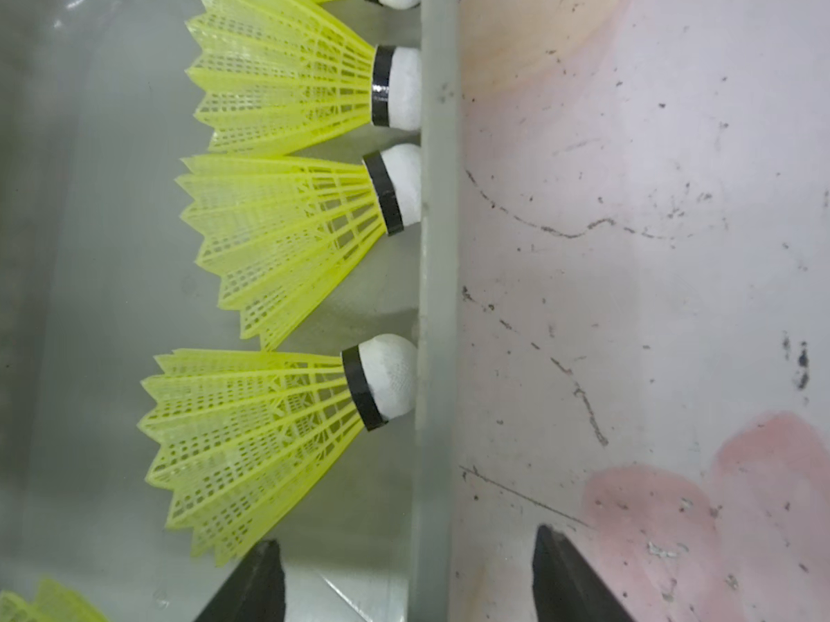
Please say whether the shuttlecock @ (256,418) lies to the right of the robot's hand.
no
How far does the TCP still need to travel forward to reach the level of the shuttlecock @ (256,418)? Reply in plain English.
Around 4.3 centimetres to go.
